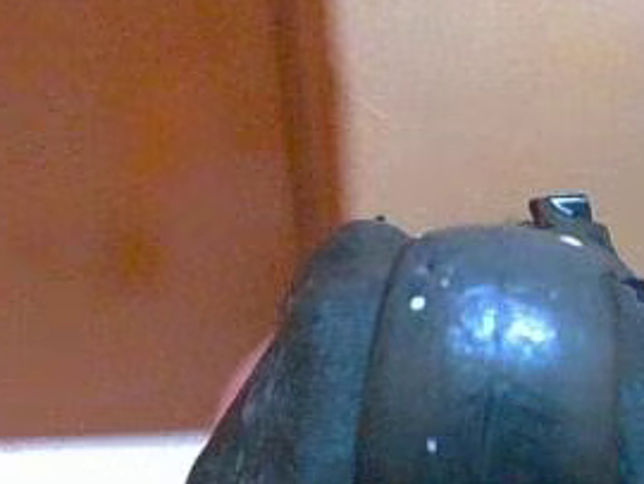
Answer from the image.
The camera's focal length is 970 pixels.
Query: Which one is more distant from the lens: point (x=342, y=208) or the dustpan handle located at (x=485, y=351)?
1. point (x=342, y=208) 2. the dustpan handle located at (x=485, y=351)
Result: 1.
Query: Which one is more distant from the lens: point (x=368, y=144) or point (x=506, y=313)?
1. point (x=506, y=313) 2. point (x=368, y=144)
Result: 2.
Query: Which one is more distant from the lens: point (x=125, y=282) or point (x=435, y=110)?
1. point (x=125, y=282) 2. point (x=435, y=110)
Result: 1.
